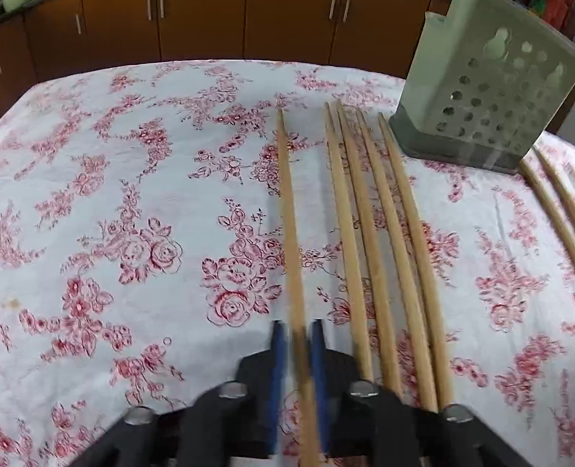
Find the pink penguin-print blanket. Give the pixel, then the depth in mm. Not in this picture.
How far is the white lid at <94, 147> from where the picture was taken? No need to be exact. Not found.
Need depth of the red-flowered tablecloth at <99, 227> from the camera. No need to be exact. 152 millimetres.
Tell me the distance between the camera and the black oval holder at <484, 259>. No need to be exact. Not visible.
